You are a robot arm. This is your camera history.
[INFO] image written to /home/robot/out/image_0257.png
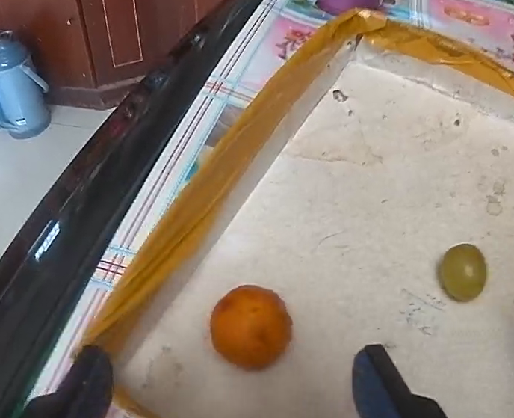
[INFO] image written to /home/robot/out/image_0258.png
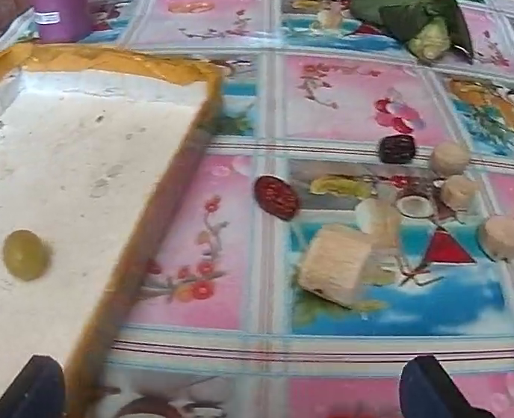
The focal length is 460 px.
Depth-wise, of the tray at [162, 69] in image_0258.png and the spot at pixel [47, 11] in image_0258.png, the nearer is the tray at [162, 69] in image_0258.png.
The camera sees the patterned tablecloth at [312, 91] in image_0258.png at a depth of 35.9 cm.
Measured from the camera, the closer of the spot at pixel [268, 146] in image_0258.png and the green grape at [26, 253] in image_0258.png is the green grape at [26, 253] in image_0258.png.
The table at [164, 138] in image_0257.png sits 26.9 cm from the camera.
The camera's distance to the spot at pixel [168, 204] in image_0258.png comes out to 24.0 cm.
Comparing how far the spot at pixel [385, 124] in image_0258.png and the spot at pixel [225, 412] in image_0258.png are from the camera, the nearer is the spot at pixel [225, 412] in image_0258.png.
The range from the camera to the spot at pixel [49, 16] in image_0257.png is 128.5 cm.
